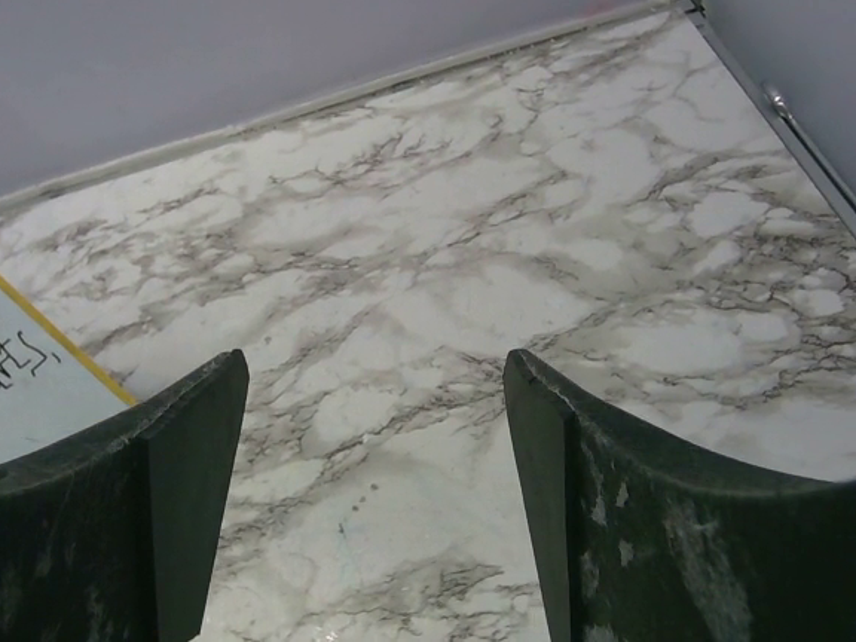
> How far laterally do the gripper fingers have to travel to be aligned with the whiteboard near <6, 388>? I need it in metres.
0.27 m left
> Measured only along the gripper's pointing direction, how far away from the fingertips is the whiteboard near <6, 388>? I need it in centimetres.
About 13 cm
